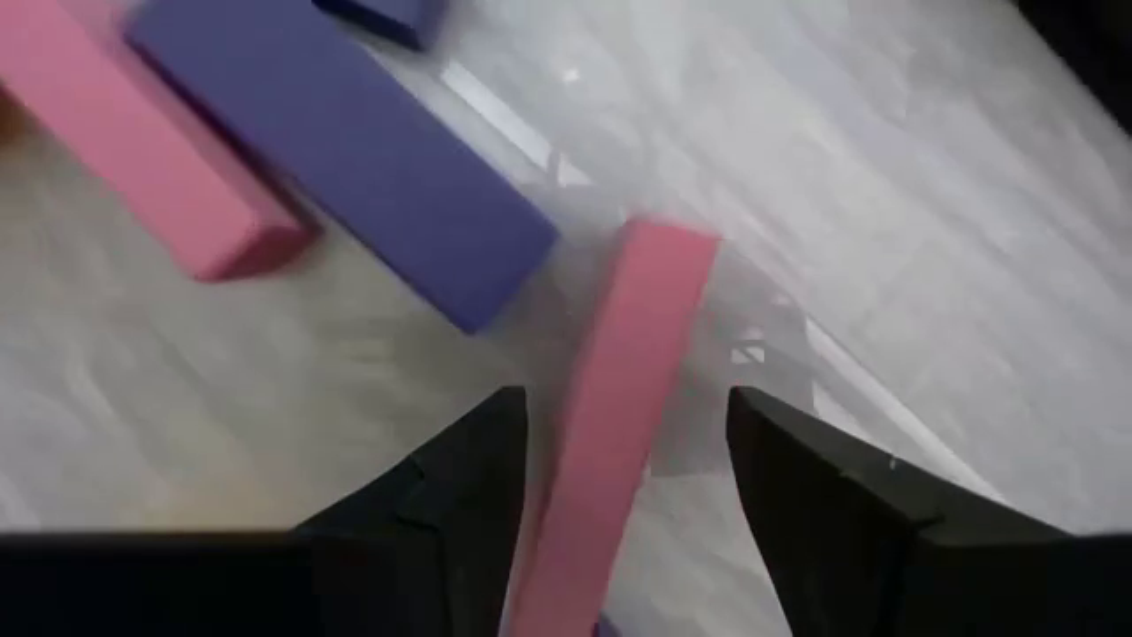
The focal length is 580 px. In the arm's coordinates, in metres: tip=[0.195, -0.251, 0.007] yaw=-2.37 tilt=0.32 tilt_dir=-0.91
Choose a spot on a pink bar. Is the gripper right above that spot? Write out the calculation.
Pink bar: pixel (618, 383)
Going straight down, the gripper lands at: (622, 416)
Error right in the picture ~ -0.002 m
Error up in the picture ~ 0.008 m
Picture right, in the arm's axes = (cos(yaw), sin(yaw)) = (cos(-2.37), sin(-2.37)) = (-0.717, -0.697)
Picture up, in the arm's axes = (-sin(yaw), cos(yaw)) = (0.697, -0.717)
Move = error right * picture right + error up * picture up = -0.002 * (-0.717, -0.697) + 0.008 * (0.697, -0.717) = (0.007, -0.004) m
New position = tip + move = (0.195, -0.251) + (0.007, -0.004) = (0.202, -0.255) m
Length of the move = sqrt(0.007**2 + (-0.004)**2) = 0.008 m
Lined up (within 0.02 m)? 0.008 < 0.02, so yes
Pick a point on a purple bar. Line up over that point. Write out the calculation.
Purple bar: pixel (354, 151)
Going straight down, the gripper lands at: (622, 416)
Error right in the picture ~ -0.048 m
Error up in the picture ~ 0.048 m
Picture right, in the arm's axes = (cos(yaw), sin(yaw)) = (cos(-2.37), sin(-2.37)) = (-0.717, -0.697)
Picture up, in the arm's axes = (-sin(yaw), cos(yaw)) = (0.697, -0.717)
Move = error right * picture right + error up * picture up = -0.048 * (-0.717, -0.697) + 0.048 * (0.697, -0.717) = (0.068, -0.001) m
New position = tip + move = (0.195, -0.251) + (0.068, -0.001) = (0.263, -0.252) m
Length of the move = sqrt(0.068**2 + (-0.001)**2) = 0.068 m
Lined up before moving (within 0.02 m)? 0.068 >= 0.02, so no
